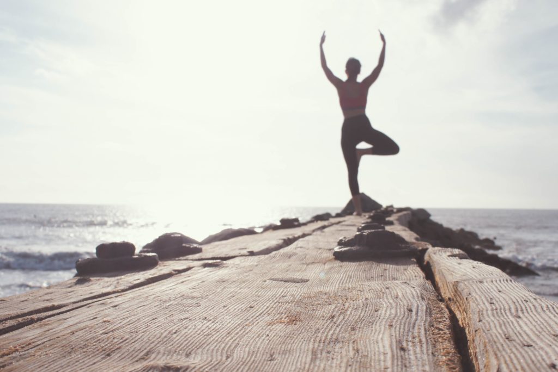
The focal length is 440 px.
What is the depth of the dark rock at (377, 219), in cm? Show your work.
Edge pixels: (368, 216), (386, 220)
Real size: about 22.7 cm
Size in pixels = sqrt((386 - 368)^2 + (220 - 216)^2) = 18 px
Depth = focal length * real size / size in pixels = 440 * 22.7 / 18 = 554.9 cm
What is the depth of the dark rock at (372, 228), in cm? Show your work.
Edge pixels: (357, 228), (385, 226)
Real size: about 20.0 cm
Size in pixels = sqrt((385 - 357)^2 + (228 - 226)^2) = 28 px
Depth = focal length * real size / size in pixels = 440 * 20.0 / 28 = 314.3 cm
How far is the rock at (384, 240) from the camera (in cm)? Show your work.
Edge pixels: (356, 242), (408, 242)
Real size: about 31.3 cm
Size in pixels = 408 - 356 = 52 px
Depth = focal length * real size / size in pixels = 440 * 31.3 / 52 = 264.8 cm
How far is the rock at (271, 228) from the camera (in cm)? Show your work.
Edge pixels: (262, 228), (279, 225)
Real size: about 25.6 cm
Size in pixels = sqrt((279 - 262)^2 + (228 - 225)^2) = 17 px
Depth = focal length * real size / size in pixels = 440 * 25.6 / 17 = 662.6 cm
